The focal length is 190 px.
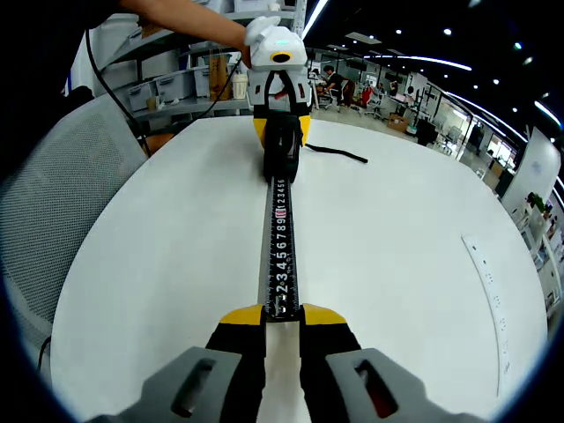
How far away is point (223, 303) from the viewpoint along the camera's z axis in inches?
5.10

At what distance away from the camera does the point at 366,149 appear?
37.1cm

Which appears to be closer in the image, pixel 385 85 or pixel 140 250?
pixel 140 250

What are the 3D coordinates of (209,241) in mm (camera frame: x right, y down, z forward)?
(-74, 23, 170)

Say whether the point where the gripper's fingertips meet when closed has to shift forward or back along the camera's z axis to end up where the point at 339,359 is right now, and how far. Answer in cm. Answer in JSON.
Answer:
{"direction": "back", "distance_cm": 7.6}

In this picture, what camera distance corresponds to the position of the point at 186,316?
4.58 inches

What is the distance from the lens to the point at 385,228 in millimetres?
200

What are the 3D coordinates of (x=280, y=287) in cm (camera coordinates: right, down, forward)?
(-0.3, 5.2, 13.3)

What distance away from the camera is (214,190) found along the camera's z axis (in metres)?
0.226

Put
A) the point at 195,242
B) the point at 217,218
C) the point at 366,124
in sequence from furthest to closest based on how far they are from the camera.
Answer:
the point at 366,124 > the point at 217,218 > the point at 195,242

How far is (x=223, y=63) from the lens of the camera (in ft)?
2.386

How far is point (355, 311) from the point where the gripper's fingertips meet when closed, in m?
0.056

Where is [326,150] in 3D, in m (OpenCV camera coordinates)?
(0.078, -0.127, 0.327)

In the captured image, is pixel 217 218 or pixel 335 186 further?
pixel 335 186

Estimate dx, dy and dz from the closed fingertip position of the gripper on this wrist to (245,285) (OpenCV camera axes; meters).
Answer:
(-0.036, -0.006, 0.017)

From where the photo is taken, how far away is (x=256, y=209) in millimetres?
207

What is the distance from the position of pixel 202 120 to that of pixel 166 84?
100.6cm

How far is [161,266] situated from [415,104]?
556.7cm

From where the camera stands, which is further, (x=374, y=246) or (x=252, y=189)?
(x=252, y=189)

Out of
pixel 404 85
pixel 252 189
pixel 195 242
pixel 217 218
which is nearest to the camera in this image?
pixel 195 242

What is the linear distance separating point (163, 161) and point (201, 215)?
18.9 centimetres

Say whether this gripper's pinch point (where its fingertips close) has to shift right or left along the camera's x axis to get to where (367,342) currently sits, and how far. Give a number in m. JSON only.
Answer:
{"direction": "right", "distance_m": 0.060}

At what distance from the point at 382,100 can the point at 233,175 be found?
17.808ft

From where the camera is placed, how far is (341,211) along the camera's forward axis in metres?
0.215

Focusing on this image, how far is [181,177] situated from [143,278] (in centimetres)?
16.5

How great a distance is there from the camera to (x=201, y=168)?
0.863ft

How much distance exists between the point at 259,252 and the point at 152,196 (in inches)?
7.00
